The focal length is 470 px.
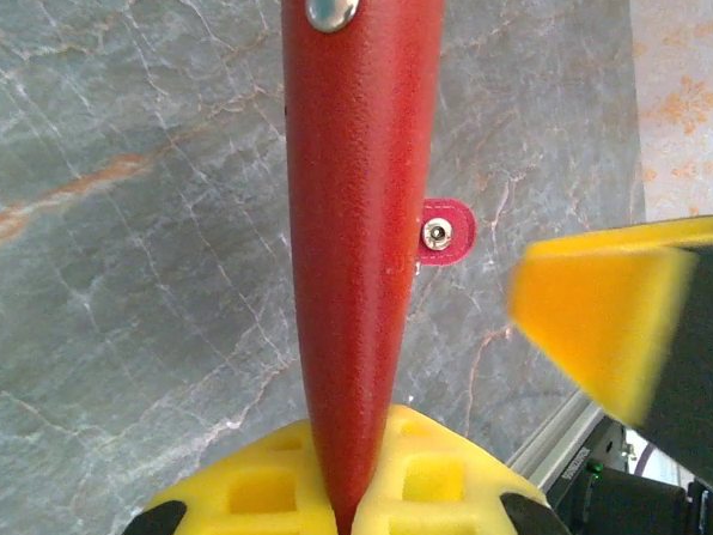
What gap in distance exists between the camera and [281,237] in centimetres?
16.8

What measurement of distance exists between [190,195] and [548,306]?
0.106 m

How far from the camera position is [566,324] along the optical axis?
10.2 centimetres

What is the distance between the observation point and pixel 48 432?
4.55 inches

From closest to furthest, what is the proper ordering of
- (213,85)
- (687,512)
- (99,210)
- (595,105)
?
1. (99,210)
2. (213,85)
3. (687,512)
4. (595,105)

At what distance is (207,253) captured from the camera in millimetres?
147

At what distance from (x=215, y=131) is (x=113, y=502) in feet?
0.368

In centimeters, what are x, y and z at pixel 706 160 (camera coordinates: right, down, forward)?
(38.2, -11.6, 51.6)

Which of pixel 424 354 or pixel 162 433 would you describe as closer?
pixel 162 433

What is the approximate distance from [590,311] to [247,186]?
0.110 meters

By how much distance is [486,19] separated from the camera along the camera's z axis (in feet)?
0.896

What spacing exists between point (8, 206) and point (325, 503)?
0.340 feet

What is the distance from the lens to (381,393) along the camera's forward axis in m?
0.063

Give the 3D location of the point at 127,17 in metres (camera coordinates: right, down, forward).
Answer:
(-0.064, -0.070, 0.130)

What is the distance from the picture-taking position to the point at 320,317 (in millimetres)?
60

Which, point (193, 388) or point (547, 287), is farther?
point (193, 388)

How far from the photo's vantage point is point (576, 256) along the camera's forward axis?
0.102m

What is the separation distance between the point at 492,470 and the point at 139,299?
4.14 inches

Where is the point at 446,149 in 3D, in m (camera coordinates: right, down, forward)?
(0.046, -0.061, 0.242)

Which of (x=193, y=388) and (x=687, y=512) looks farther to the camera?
(x=687, y=512)

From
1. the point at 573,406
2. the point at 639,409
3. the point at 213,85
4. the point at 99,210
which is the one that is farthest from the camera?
the point at 573,406

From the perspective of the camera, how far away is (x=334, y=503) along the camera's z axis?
61mm

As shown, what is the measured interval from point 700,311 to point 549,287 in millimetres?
29
